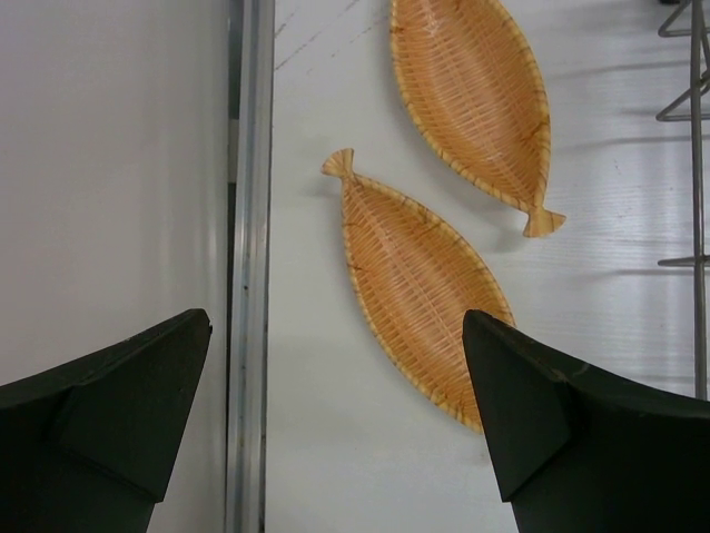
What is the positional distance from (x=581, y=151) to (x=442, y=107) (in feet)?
0.40

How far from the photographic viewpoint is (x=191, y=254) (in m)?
0.47

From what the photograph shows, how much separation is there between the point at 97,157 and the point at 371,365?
13.42 inches

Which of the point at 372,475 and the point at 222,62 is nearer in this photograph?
the point at 372,475

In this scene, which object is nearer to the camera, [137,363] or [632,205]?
[137,363]

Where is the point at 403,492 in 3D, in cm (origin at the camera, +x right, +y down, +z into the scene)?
(4.3, 20.0, 38.1)

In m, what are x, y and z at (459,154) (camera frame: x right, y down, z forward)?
(0.086, -0.093, 0.362)

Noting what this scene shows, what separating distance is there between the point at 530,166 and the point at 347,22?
8.78 inches

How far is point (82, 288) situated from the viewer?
0.42m

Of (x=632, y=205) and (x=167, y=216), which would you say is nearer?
(x=632, y=205)

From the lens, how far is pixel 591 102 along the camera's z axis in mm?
365

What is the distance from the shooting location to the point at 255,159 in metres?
0.46

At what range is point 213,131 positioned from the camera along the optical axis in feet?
1.60

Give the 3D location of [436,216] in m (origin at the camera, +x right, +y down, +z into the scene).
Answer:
(0.066, -0.040, 0.351)

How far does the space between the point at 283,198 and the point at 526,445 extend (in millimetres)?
355

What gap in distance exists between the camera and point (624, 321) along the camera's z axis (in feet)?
1.15

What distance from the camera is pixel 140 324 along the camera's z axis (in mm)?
446

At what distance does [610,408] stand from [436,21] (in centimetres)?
39.7

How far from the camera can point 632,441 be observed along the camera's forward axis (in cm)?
6.0

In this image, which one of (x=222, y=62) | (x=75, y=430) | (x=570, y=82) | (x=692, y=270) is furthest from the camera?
(x=222, y=62)

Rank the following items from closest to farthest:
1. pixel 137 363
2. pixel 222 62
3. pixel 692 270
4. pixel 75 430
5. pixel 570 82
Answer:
pixel 75 430
pixel 137 363
pixel 692 270
pixel 570 82
pixel 222 62

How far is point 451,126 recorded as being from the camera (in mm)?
376

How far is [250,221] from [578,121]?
328 millimetres
